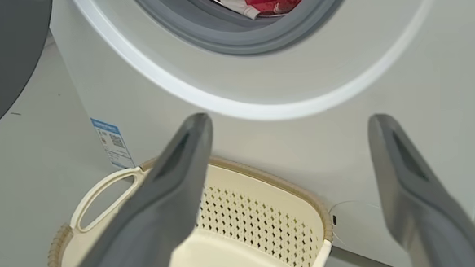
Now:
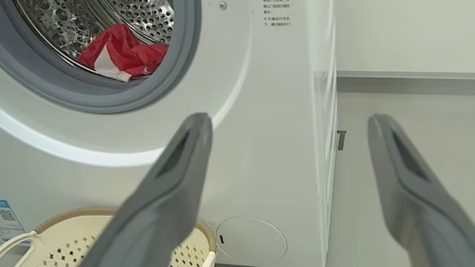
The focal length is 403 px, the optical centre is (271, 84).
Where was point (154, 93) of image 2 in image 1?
[288, 36]
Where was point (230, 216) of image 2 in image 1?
[347, 198]
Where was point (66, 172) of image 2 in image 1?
[176, 111]
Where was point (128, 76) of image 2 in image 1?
[255, 13]
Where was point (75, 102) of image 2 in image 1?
[194, 35]
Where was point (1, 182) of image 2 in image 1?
[112, 108]
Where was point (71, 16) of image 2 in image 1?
out of view
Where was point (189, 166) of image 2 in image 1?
on the gripper
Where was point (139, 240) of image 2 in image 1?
on the gripper
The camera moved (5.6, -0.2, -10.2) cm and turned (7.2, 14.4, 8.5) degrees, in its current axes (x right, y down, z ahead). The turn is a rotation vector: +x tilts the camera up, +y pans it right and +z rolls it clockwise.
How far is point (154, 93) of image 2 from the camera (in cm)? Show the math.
Match in image 1: (288, 36)
Lens distortion: small
Without the rotation = (288, 36) rotated by (-7.2, -14.4, -8.5) degrees = (182, 92)
Disparity in x = 182 - 154 = 28 px
Pixels from centre = 182 - 271 = -89 px
Depth = (focal length · move right - pixels from centre · move ahead) / disparity = (403 · 5.6 - (-89) · (-10.2)) / 28 = (2256.8 - 907.8) / 28 = 1349 / 28 = 48.2 cm
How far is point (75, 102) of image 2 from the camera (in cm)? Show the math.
Match in image 1: (194, 35)
Lens distortion: small
Without the rotation = (194, 35) rotated by (-7.2, -14.4, -8.5) degrees = (79, 105)
Disparity in x = 79 - 75 = 4 px, too small to triangulate
Estimated depth ≈ 50.9 cm
